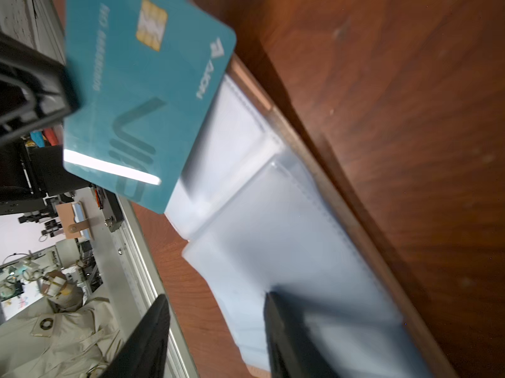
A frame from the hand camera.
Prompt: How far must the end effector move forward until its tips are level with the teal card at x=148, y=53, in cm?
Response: 2.3 centimeters

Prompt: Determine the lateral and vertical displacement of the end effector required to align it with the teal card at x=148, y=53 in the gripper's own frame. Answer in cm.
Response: 2.6 centimeters left; 9.4 centimeters up

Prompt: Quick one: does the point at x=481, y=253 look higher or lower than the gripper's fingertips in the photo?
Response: higher

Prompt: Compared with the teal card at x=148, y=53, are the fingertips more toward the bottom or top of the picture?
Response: bottom

